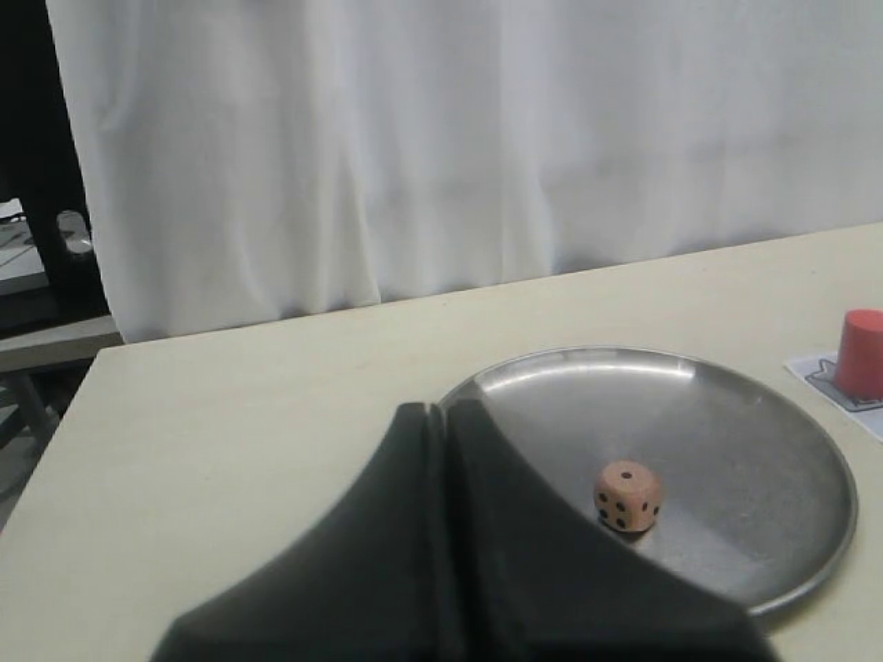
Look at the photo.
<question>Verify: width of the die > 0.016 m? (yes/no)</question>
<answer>Yes</answer>
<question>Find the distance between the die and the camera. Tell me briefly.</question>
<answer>Depth: 0.363 m.</answer>
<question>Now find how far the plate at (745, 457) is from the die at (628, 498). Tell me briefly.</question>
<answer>It's about 0.107 m.</answer>
